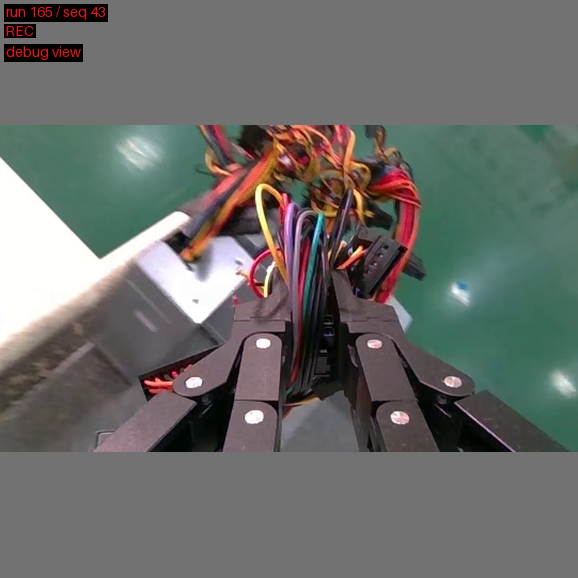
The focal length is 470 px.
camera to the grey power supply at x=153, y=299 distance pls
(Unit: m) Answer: 0.322 m
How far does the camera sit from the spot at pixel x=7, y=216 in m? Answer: 0.587 m
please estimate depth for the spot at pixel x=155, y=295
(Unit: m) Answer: 0.318 m
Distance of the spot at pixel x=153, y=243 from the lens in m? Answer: 0.320 m
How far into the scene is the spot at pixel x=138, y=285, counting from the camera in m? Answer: 0.323 m
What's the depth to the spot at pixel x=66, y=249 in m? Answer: 0.609 m
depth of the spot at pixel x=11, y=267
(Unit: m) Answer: 0.562 m
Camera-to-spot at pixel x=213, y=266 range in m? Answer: 0.334 m
